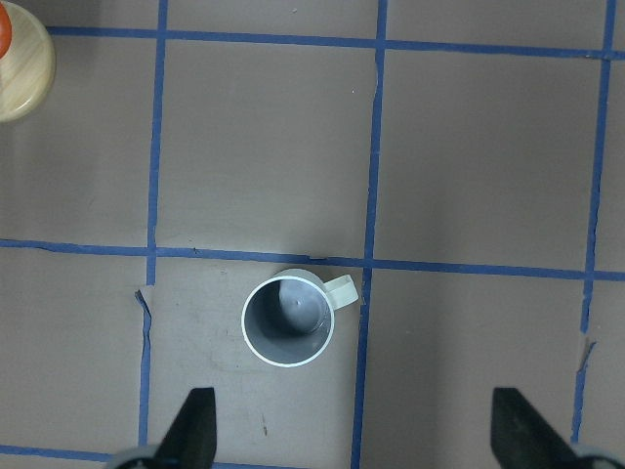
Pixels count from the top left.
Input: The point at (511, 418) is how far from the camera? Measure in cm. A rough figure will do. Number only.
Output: 13
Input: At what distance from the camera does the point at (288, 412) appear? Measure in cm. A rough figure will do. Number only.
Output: 51
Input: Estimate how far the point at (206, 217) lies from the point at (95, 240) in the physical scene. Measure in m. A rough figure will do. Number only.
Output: 0.13
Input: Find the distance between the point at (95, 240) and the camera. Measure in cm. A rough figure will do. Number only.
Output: 50
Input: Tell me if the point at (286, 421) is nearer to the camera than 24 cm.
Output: No
